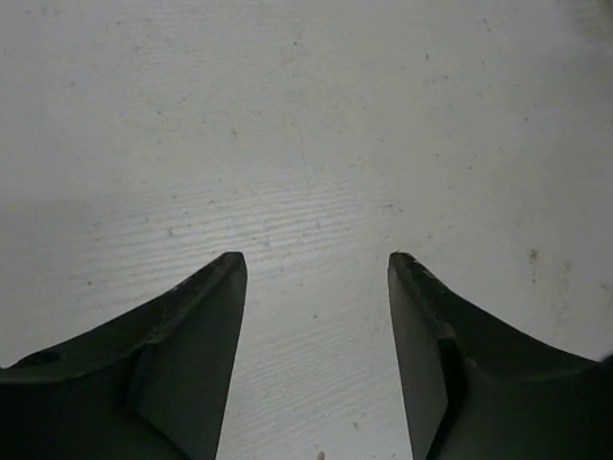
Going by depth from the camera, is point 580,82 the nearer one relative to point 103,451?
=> No.
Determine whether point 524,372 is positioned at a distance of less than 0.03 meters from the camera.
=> No.
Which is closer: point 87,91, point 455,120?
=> Point 87,91.
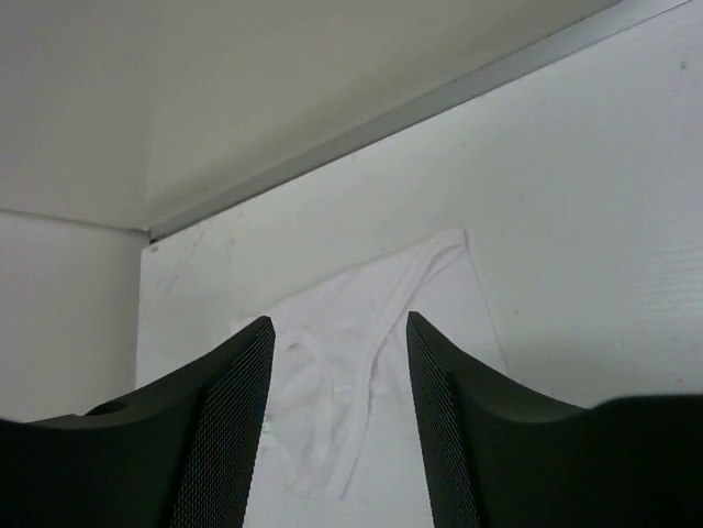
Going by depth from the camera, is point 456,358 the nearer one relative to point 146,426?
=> No.
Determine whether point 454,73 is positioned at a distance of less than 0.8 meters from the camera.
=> Yes.
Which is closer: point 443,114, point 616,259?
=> Point 616,259.
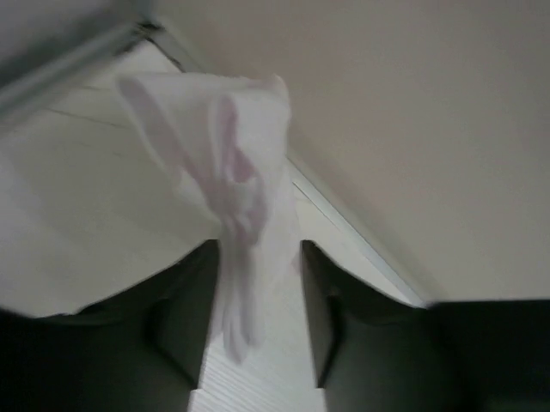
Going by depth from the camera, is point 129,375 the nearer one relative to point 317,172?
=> Yes.
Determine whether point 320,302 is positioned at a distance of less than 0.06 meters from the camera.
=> No.
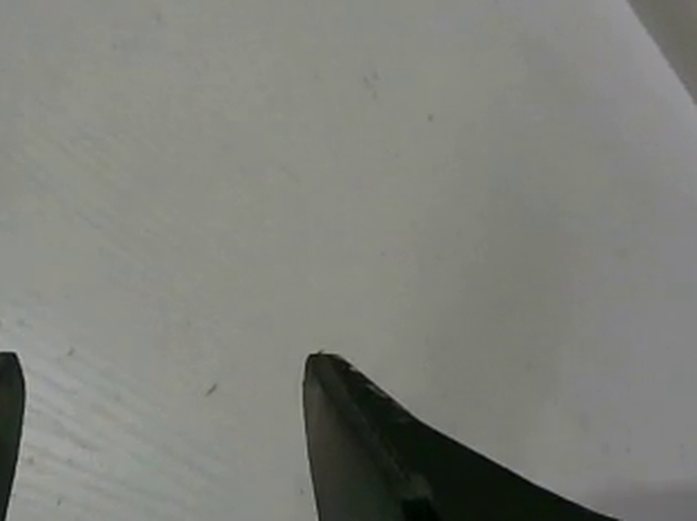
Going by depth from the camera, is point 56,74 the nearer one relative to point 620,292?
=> Yes.
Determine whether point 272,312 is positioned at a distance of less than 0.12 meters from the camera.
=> No.
